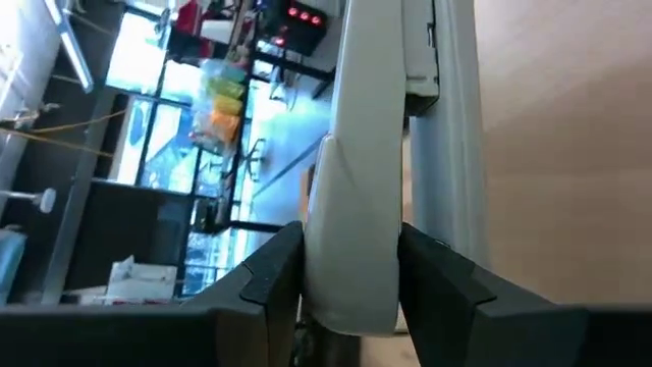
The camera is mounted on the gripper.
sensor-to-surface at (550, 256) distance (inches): 9.7
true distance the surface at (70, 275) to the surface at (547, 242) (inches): 170.6
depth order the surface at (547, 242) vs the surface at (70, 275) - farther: surface at (70, 275)
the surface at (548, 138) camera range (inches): 10.4
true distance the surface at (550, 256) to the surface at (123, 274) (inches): 156.5
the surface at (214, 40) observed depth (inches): 123.9
